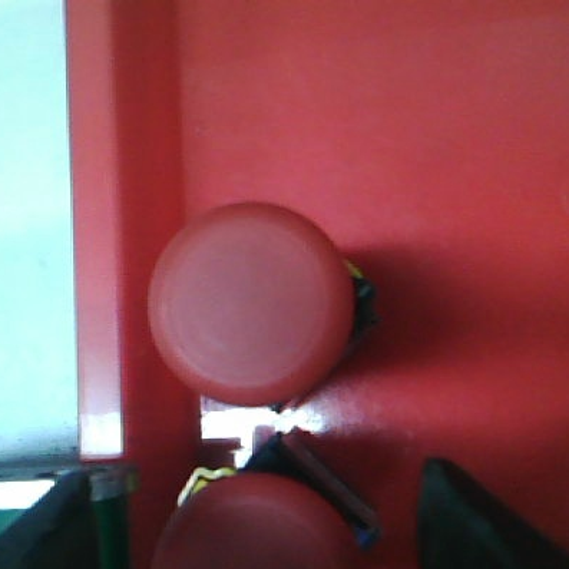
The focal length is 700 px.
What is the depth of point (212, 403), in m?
0.205
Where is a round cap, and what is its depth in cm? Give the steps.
Position in the image: (251, 307)
Opposite edges: (149, 303), (353, 303)
Size in pixels = 353 - 149 = 204 px
Actual size ≈ 3.9 cm
Depth = focal length · actual size / size in pixels = 700 · 3.9 / 204 = 13.4 cm
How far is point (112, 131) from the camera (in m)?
0.194
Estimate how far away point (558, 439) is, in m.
0.189
